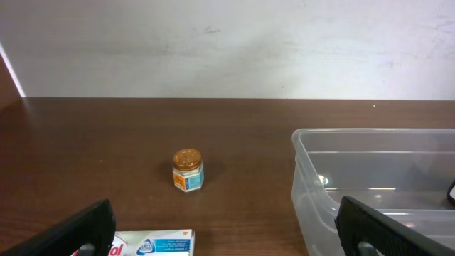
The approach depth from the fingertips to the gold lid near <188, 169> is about 19.0 centimetres.
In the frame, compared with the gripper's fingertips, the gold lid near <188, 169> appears higher.
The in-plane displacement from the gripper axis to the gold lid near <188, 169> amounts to 5.6 centimetres to the left and 11.8 centimetres down.
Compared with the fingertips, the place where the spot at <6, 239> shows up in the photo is lower.
